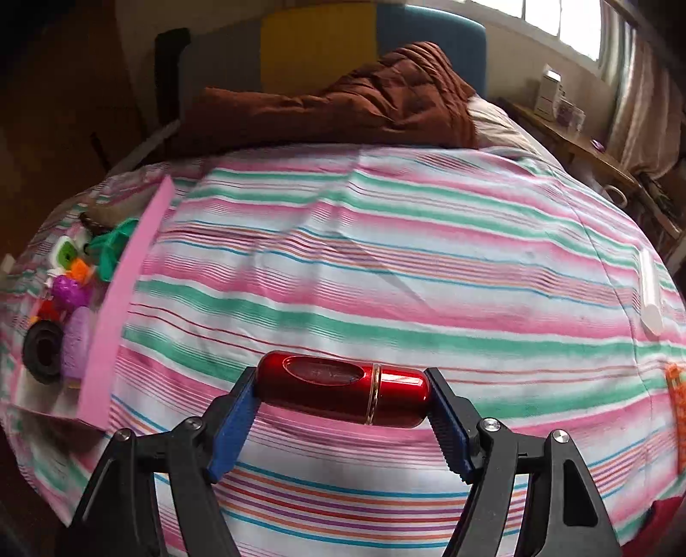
Range to the box wall at pixel (120, 300) in centimetres? Number only.
16.4
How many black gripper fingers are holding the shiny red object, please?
Two fingers
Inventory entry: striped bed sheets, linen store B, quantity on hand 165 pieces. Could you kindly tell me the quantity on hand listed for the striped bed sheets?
The quantity on hand listed is 165 pieces.
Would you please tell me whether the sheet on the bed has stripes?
Yes, the sheet on the bed is striped.
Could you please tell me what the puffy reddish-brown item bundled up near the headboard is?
It is a quilted blanket.
How distant is the box wall at pixel (120, 300) from the glossy red capsule case at pixel (343, 392) in centimetres? Number only.
20.2
Next, the distance between the spot at pixel (275, 108) and the spot at pixel (482, 451). Report lengths in centimetres. Number only.
40.5
